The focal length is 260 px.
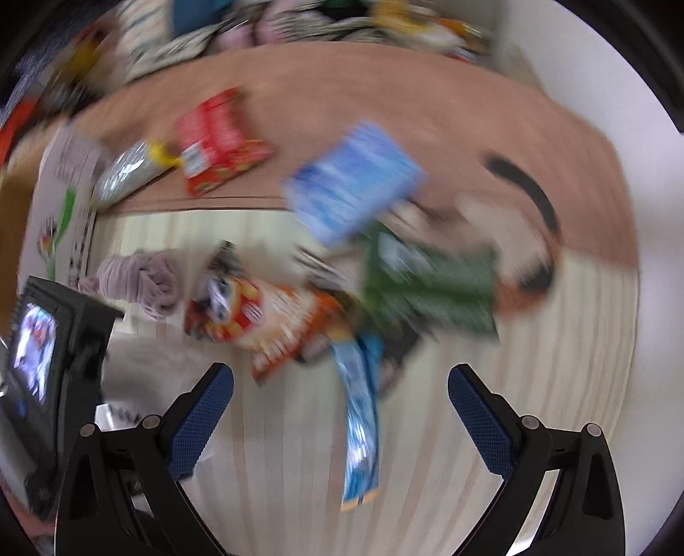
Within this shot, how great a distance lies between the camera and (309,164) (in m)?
0.17

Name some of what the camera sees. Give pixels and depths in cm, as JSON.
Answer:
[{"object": "blue pack", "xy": [354, 197], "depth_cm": 16.8}, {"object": "silver packet", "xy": [128, 175], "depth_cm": 17.2}, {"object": "green packet", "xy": [427, 282], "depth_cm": 17.0}, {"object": "red bag", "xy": [213, 141], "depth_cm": 17.3}, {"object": "long blue packet", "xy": [361, 432], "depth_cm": 16.4}, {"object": "panda snack bag", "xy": [256, 316], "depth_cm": 17.0}]

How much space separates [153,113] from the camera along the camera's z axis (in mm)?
176

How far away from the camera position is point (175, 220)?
6.80 inches

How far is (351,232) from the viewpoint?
0.17m

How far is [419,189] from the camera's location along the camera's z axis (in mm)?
172

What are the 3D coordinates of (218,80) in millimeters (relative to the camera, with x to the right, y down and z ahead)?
(-119, -204, 176)

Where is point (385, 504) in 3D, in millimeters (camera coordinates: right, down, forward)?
(37, 180, 166)

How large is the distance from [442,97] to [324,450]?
11.92 inches

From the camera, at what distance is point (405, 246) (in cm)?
17.1

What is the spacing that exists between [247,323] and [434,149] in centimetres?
18.7

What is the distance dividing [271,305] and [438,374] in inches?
4.87

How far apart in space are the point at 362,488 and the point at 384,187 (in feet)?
0.74

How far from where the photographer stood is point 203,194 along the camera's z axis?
173 mm

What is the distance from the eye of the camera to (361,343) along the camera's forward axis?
6.66 inches
